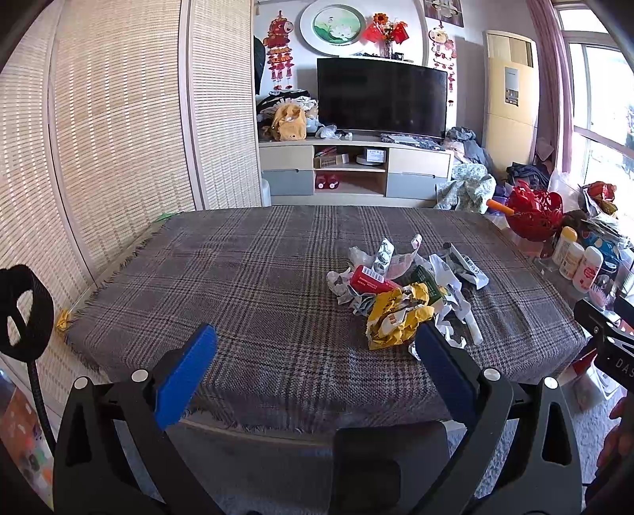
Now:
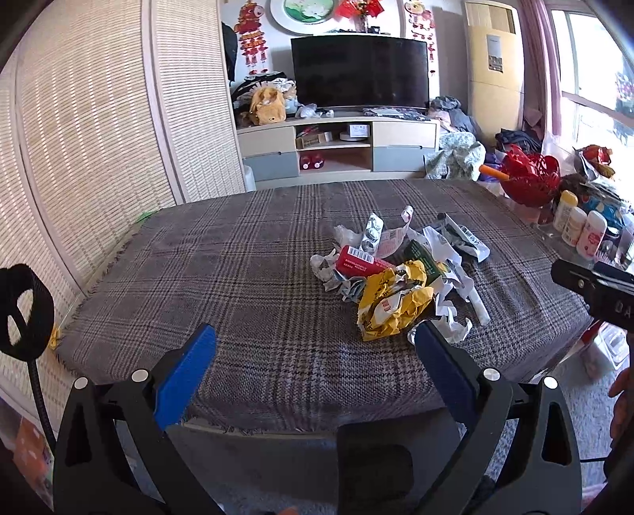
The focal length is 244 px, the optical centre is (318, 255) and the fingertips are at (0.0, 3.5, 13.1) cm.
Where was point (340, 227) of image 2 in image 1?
[355, 248]
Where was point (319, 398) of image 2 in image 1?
[327, 396]
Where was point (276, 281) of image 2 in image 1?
[293, 291]
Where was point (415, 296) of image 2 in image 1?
[418, 313]
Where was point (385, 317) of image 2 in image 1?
[391, 329]
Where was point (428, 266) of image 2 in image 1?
[431, 288]
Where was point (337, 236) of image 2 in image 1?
[351, 256]
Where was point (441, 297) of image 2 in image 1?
[440, 317]
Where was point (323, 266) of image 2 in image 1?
[337, 282]
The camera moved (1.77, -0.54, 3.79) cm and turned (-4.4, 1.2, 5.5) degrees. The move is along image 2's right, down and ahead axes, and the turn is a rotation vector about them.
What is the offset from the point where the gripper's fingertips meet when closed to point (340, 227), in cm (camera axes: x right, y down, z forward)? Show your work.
In image 1: (355, 248)
Lens distortion: small
With the camera's turn undone = (355, 248) rotated by (4.4, -1.2, -5.5) degrees = (348, 226)
Disparity in x = 348 - 340 = 8 px, too small to triangulate
Estimated depth ~ 38.4 cm
Right of the camera = (x - centre x) * depth / focal length = (340 - 318) * 38.4 / 244 = 3.5 cm
Down from the camera = (y - centre y) * depth / focal length = (227 - 255) * 38.4 / 244 = -4.4 cm
Offset = (right, down, depth) - fingertips = (3.5, -4.4, 38.4) - (0.0, 3.5, 13.1) = (3.5, -7.9, 25.3) cm
Between the fingers? no
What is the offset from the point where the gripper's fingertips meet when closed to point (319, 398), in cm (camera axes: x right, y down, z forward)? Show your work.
In image 1: (327, 396)
Lens distortion: large, but it mostly cancels out here
With the camera's turn undone = (327, 396) rotated by (4.4, -1.2, -5.5) degrees = (334, 371)
Disparity in y = 371 - 398 = -27 px
Pixels from centre = 371 - 255 = 116 px
Depth = (focal length * move down - pixels from centre * move ahead) / disparity = (244 * (-0.54) - 116 * 3.79) / (-27) = (-131.76 - 439.64) / (-27) = -571.4 / (-27) = 21.2 cm
Right of the camera ~ 0.1 cm
Down from the camera ~ 14.2 cm
Offset = (right, down, depth) - fingertips = (0.1, 14.2, 21.2) - (0.0, 3.5, 13.1) = (0.1, 10.7, 8.1) cm
Between the fingers? no
